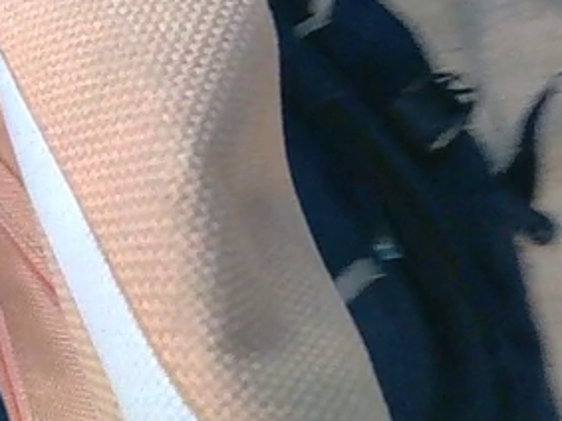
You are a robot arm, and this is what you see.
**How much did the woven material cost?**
Can't tell from the photo.

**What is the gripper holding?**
No gripper can be clearly made out, so I can't tell whether it's holding anything.

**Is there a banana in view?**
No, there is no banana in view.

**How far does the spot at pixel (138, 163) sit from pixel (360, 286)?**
22.7 centimeters.

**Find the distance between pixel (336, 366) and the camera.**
6.2 centimeters.

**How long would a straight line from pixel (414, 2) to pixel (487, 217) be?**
16.9 centimeters.

